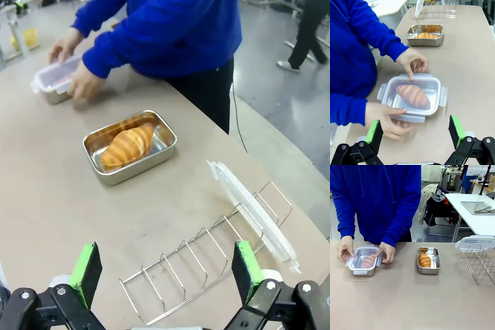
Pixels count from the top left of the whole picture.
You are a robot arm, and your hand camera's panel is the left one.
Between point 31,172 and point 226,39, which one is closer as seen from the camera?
point 31,172

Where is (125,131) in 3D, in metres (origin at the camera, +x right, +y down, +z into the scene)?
(-0.088, -0.077, 0.557)

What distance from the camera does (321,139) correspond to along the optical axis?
1788 millimetres

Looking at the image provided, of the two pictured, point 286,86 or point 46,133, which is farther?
point 286,86

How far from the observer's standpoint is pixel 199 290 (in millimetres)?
393

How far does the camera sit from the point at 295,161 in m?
1.648

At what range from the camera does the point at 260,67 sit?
2366 mm

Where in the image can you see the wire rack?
[205, 264]

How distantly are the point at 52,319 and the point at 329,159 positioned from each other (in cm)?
206.5

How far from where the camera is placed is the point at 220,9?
548mm

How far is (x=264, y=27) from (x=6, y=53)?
344.8cm

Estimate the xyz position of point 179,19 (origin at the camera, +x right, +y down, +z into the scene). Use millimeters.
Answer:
(35, -311, 474)

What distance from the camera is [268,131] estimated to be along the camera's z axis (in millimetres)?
1819

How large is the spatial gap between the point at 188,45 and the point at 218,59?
10.6cm

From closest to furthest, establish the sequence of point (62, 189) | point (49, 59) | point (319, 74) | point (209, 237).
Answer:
point (209, 237) < point (62, 189) < point (49, 59) < point (319, 74)

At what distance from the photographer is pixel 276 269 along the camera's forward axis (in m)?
0.410

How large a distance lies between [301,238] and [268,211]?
0.309 feet

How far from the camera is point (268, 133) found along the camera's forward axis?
1.807 m
